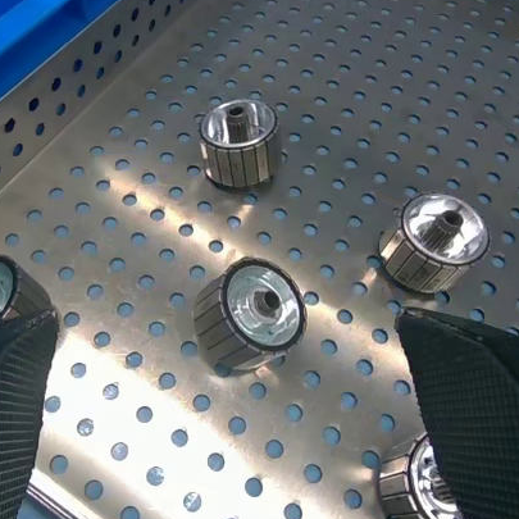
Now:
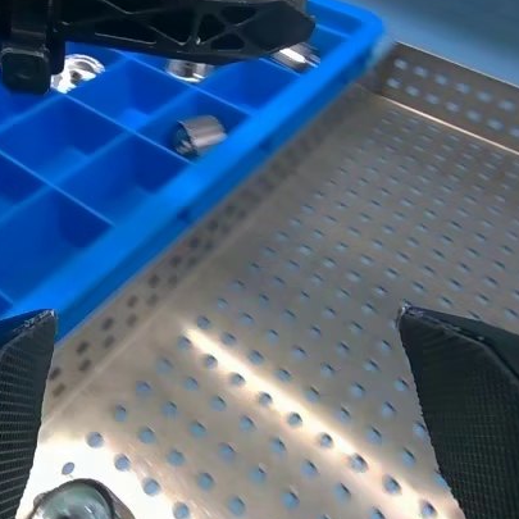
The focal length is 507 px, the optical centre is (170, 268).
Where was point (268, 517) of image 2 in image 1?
[175, 289]
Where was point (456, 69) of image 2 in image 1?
out of view
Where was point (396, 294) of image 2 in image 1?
[311, 94]
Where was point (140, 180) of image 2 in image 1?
hidden
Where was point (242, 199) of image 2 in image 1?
[151, 6]
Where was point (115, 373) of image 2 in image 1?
[30, 181]
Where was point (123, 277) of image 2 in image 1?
[18, 74]
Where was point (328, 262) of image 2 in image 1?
[245, 69]
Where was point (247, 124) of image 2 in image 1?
out of view
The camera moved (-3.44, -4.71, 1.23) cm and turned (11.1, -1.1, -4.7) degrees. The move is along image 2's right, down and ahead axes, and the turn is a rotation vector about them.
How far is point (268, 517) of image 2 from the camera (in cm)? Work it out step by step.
Match in image 1: (175, 289)
Lens distortion: small
With the camera's turn undone = (175, 289) rotated by (-11.1, 1.1, 4.7) degrees = (179, 390)
Shift in y = 390 - 517 = -127 px
Pixels from centre = 390 - 268 = 122 px
Depth = (focal length × move down - pixels from centre × move ahead) / shift = (507 × (-4.71) - 122 × 1.23) / (-127) = (-2387.97 - 150.06) / (-127) = -2538.03 / (-127) = 20.0 cm
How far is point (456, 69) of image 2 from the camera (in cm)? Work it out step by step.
Match in image 1: out of view, so can't triangulate
Estimated depth ≈ 34.2 cm
